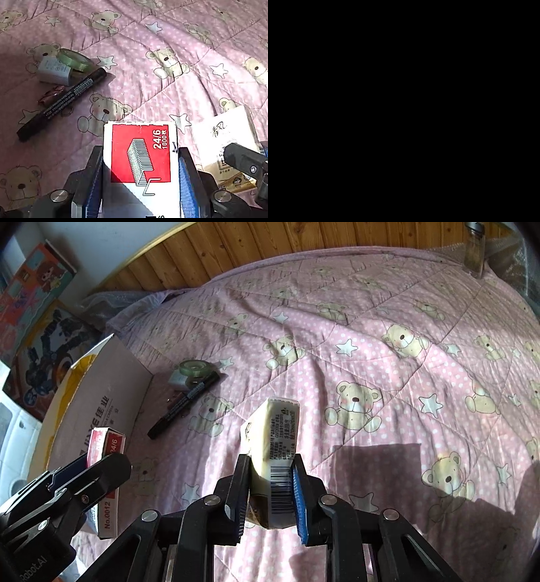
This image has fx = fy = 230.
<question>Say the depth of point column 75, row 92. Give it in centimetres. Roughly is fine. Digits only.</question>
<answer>26</answer>
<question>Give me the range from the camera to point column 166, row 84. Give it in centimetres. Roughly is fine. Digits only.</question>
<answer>31</answer>
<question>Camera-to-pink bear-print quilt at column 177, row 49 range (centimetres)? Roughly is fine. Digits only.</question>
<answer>35</answer>
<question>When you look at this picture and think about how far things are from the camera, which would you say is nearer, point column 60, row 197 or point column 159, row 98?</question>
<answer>point column 60, row 197</answer>
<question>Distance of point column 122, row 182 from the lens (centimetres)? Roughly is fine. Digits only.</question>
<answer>10</answer>
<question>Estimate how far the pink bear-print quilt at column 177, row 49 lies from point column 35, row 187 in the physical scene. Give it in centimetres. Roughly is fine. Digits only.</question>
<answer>28</answer>
